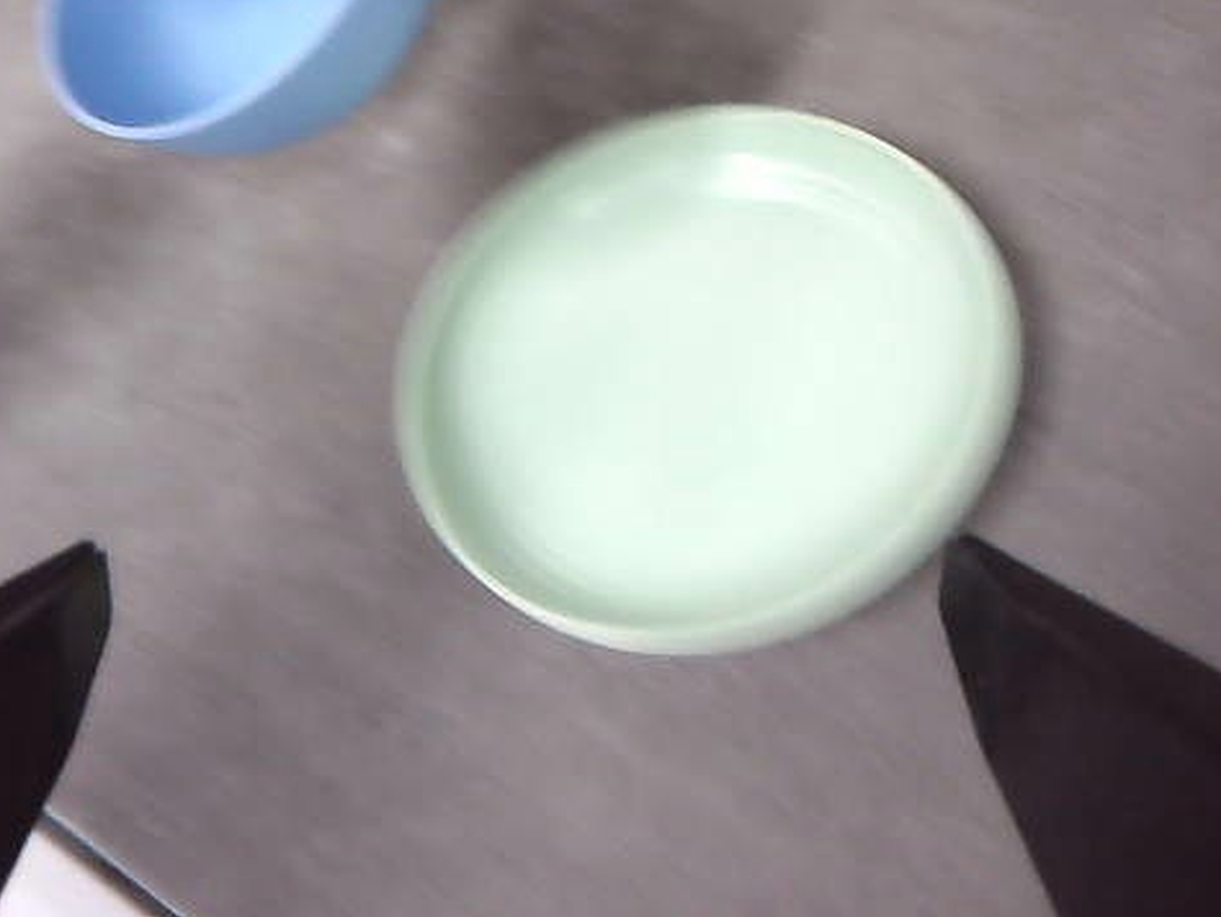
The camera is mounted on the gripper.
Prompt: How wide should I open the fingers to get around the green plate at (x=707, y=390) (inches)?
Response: 8.0 in

